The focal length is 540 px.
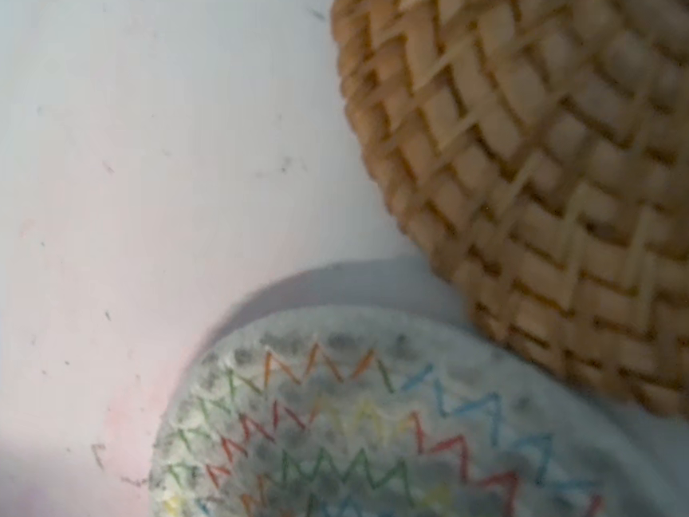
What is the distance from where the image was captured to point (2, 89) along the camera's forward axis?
0.13m

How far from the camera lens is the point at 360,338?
3.55 inches

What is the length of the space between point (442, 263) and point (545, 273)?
0.044 feet

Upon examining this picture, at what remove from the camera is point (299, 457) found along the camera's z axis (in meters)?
0.10

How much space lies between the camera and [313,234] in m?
0.10

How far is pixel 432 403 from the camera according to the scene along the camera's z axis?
8.6 centimetres

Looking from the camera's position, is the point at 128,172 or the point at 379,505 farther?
the point at 128,172

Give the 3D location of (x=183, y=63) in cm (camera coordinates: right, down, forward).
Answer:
(-3.2, -3.5, 10.4)

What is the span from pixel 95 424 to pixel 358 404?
7.6 cm

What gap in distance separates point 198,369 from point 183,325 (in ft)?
0.04

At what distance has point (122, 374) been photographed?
0.394 feet

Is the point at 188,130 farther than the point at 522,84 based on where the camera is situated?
Yes

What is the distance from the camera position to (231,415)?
4.06 inches

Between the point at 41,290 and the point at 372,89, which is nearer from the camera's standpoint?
the point at 372,89

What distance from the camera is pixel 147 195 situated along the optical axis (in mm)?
111

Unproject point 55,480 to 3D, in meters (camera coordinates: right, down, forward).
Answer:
(-0.081, 0.058, 0.136)

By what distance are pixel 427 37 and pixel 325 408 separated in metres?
0.06

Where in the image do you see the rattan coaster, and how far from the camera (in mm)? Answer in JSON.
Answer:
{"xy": [679, 88], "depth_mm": 72}
